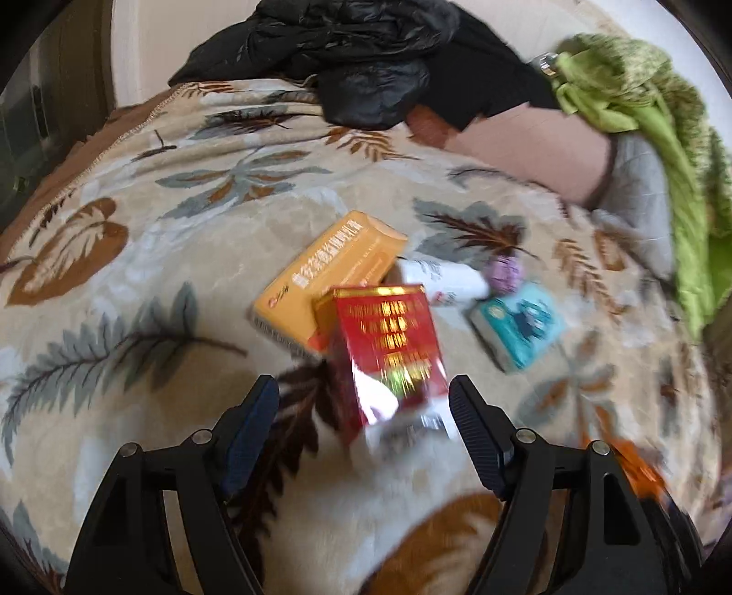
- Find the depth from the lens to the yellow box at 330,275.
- Looks like 6.2 inches.
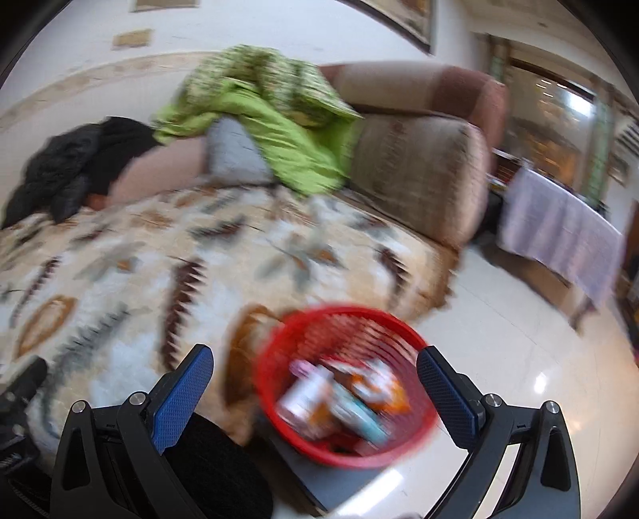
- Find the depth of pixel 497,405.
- Looks like 2.2 inches.
